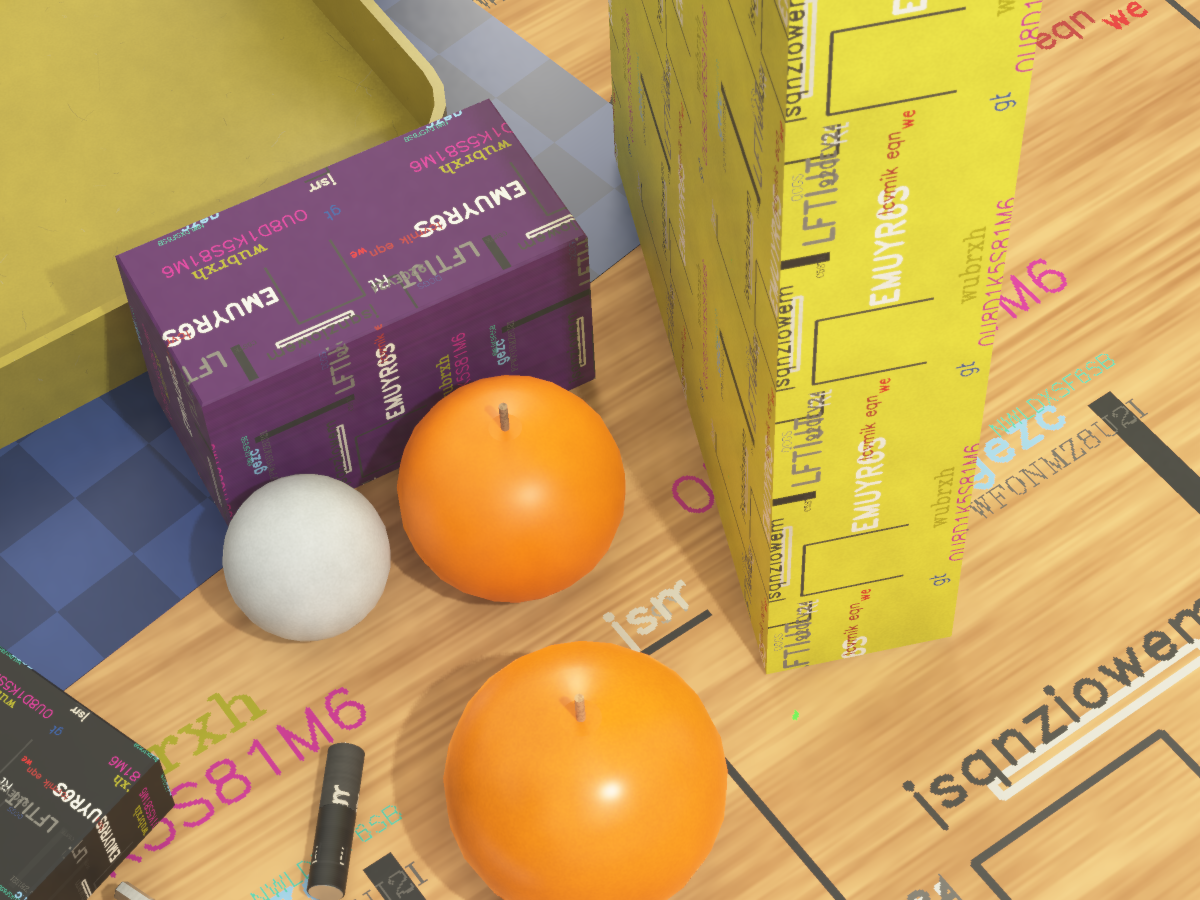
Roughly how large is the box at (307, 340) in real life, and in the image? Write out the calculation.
Physical span ≈ 14.1 cm
Endpoints: (159, 403), (579, 226)
Apparent span = sqrt((579 - 159)^2 + (403 - 226)^2) = 456 px
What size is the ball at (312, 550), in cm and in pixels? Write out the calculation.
Physical span ≈ 4.7 cm
Endpoints: (247, 616), (365, 498)
Apparent span = sqrt((365 - 247)^2 + (616 - 498)^2) = 167 px
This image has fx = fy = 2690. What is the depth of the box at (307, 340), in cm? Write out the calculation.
Depth = focal length * physical span / apparent span = 2690 * 14.1 / 456 = 83.2 cm
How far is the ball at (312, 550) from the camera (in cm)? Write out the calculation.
Depth = focal length * physical span / apparent span = 2690 * 4.7 / 167 = 75.7 cm
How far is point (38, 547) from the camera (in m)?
0.807
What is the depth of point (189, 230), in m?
0.784
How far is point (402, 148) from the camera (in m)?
0.800
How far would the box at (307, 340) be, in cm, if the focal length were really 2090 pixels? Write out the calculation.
Depth = focal length * physical span / apparent span = 2090 * 14.1 / 456 = 64.6 cm
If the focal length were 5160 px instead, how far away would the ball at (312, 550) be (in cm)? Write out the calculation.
Depth = focal length * physical span / apparent span = 5160 * 4.7 / 167 = 145.2 cm
